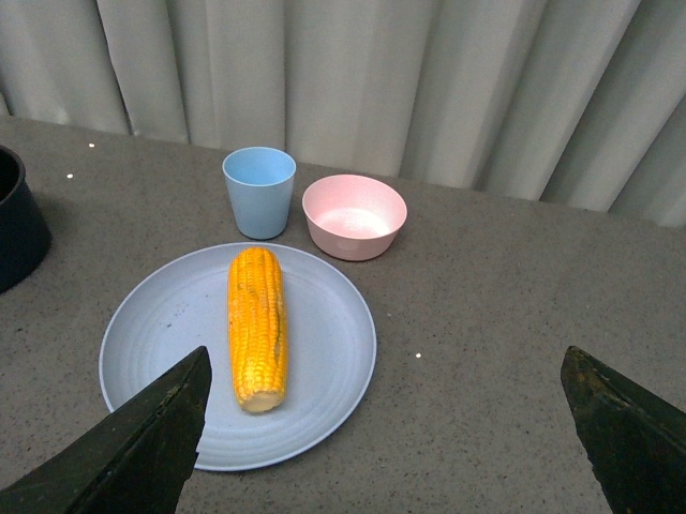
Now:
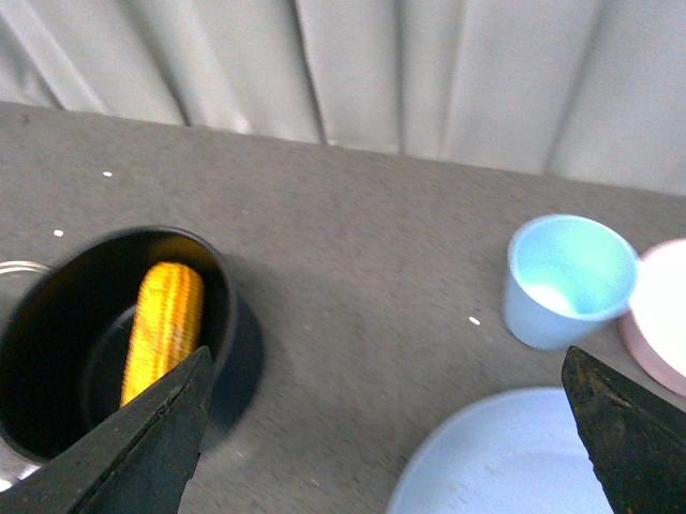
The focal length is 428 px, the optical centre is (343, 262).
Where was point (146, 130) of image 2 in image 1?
out of view
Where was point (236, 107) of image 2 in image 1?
[57, 100]
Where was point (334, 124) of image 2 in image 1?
[136, 115]
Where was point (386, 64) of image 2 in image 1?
[169, 70]
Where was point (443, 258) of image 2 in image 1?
[204, 196]
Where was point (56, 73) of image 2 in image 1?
out of view
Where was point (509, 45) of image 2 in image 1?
[238, 59]
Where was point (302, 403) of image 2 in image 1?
[76, 272]
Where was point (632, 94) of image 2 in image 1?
[317, 101]
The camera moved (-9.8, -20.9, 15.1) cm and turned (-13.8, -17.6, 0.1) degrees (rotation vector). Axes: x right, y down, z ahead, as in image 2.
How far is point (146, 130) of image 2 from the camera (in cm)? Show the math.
Match in image 1: out of view, so can't triangulate
Depth by eye: about 54.0 cm
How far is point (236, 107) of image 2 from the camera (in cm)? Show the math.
Match in image 1: (57, 100)
Lens distortion: small
With the camera's turn undone = (57, 100) rotated by (13.8, 17.6, -0.1) degrees = (197, 3)
Parallax in y = 3 - 107 = -104 px
Pixels from centre = 3 - 262 = -259 px
Depth = (focal length * move down - pixels from centre * move ahead) / parallax = (428 * (-20.9) - (-259) * 15.1) / (-104) = (-8945.2 - (-3910.9)) / (-104) = -5034.3 / (-104) = 48.4 cm
